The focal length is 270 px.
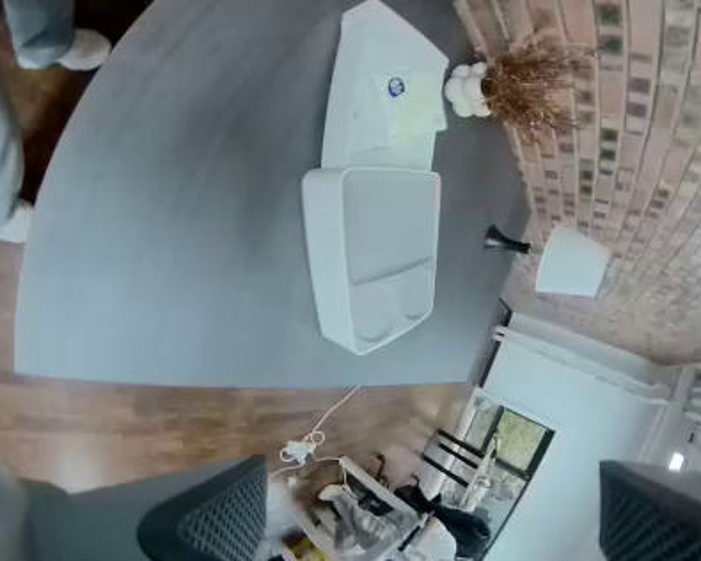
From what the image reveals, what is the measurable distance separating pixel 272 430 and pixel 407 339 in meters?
1.084

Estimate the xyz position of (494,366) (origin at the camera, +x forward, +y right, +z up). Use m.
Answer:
(3.344, 2.057, -1.220)

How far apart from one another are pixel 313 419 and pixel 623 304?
2181mm

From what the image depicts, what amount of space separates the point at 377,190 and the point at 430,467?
3.876 m

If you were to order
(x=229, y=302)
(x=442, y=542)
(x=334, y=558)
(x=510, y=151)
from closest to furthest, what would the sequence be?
(x=229, y=302) → (x=510, y=151) → (x=442, y=542) → (x=334, y=558)

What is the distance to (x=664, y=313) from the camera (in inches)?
35.94

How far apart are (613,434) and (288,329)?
3934 mm

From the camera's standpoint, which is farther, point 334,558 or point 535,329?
point 535,329

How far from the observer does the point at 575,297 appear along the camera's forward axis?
5.235 ft

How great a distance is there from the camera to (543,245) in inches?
46.81

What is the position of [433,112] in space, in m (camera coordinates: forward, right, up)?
(0.344, 0.102, 0.239)

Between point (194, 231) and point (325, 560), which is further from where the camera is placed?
point (325, 560)

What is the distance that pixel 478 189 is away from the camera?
25.76 inches

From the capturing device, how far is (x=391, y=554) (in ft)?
2.997

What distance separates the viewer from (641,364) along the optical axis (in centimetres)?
192.6

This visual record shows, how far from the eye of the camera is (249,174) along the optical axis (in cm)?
31.6

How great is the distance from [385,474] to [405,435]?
1.502ft

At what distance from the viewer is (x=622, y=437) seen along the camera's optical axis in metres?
1.767

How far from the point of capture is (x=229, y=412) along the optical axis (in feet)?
3.676

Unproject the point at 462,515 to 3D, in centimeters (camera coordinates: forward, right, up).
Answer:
(141.8, 75.4, -178.5)

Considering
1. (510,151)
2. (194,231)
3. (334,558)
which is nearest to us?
(194,231)

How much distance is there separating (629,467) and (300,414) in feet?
5.132

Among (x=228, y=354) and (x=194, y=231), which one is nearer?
(x=194, y=231)
